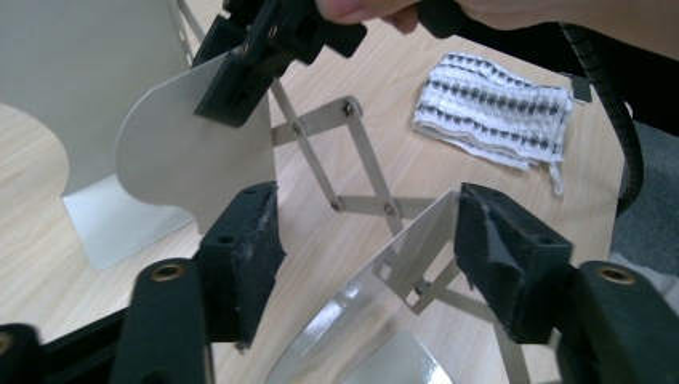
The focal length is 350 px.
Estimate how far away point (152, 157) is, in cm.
18.4
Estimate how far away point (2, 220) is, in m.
0.286
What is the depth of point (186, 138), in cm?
19.1
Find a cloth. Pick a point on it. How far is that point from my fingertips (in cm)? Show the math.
Where the fingertips would meet: pixel (368, 214), depth ≈ 11.4 cm
Cloth: pixel (498, 116), depth ≈ 37.0 cm
Forward = object depth - fingertip depth = 37.0 - 11.4 = 25.6 cm
Right of the fingertips ≈ 16.1 cm
Down from the fingertips ≈ -8.9 cm
Distance = sqrt(forward^2 + right^2 + down^2) = sqrt(25.6^2 + 16.1^2 + (-8.9)^2) = 31.5 cm
